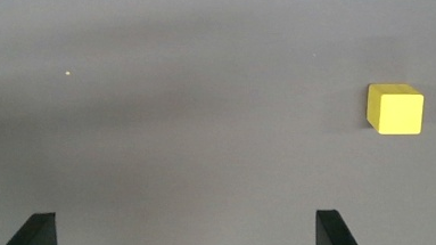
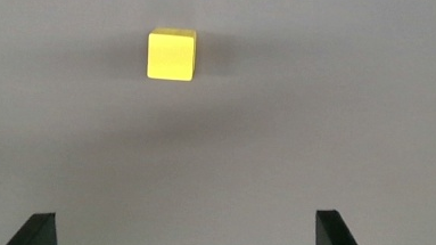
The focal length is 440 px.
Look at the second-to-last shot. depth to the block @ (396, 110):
512 mm
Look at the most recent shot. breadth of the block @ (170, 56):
53 mm
